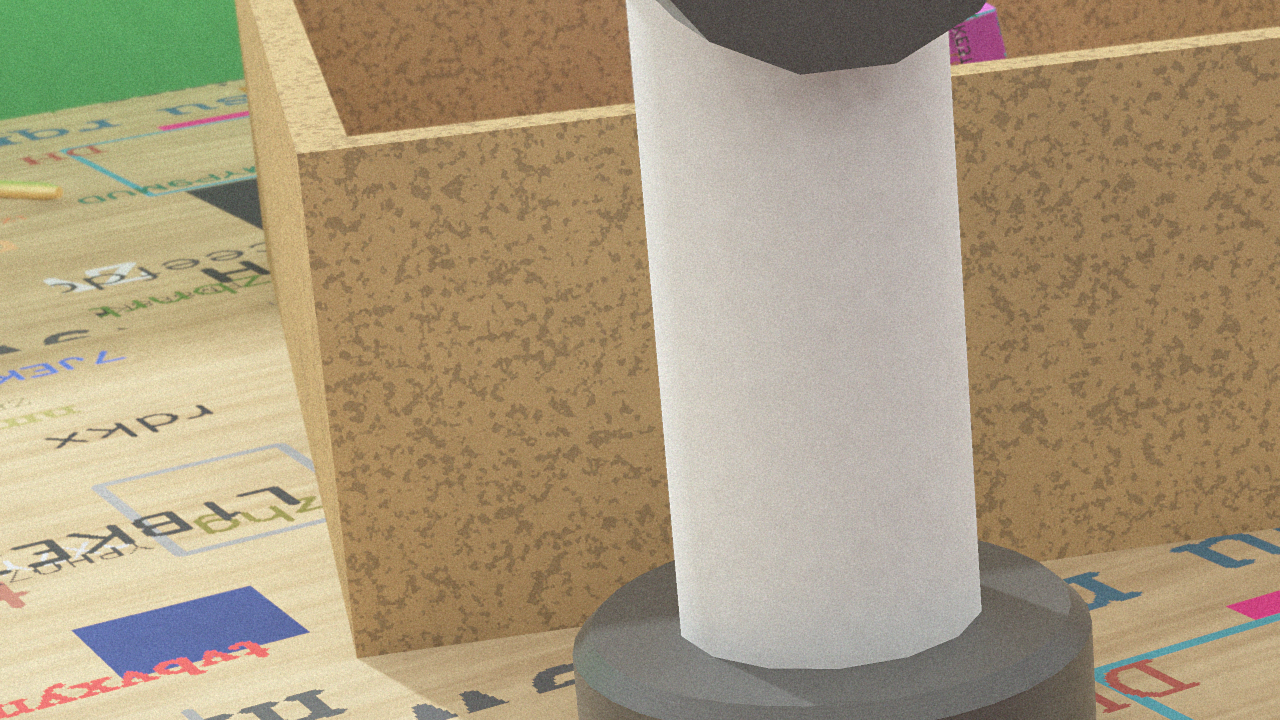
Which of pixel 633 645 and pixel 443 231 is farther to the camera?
pixel 443 231

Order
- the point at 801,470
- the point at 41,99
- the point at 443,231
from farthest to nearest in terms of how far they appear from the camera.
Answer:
the point at 41,99
the point at 443,231
the point at 801,470

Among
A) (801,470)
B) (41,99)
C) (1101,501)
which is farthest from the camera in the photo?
(41,99)

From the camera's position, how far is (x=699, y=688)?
22.99 inches

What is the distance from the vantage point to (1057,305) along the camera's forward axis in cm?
71.6

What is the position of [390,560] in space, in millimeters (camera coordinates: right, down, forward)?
(-57, 46, 705)

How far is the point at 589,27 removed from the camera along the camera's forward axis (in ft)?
3.53

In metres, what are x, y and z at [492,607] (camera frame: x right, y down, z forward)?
(-0.034, 0.058, 0.712)

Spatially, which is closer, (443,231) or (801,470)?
(801,470)

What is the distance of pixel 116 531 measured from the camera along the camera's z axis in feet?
2.67

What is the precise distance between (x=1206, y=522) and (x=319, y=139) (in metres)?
0.23

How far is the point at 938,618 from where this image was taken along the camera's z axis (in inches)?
23.37

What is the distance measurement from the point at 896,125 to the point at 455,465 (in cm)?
17.7

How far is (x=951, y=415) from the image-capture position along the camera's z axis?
588 millimetres

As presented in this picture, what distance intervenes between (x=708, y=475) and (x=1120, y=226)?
169mm

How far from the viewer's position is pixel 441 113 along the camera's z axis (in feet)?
3.52

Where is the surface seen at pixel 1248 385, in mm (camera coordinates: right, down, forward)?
(145, 6, 729)

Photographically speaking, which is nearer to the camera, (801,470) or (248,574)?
(801,470)

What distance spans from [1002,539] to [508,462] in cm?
12.1

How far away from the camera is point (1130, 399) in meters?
0.72

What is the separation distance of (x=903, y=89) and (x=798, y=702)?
0.380 ft

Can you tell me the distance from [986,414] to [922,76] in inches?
6.67

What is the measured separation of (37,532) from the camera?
2.682 feet
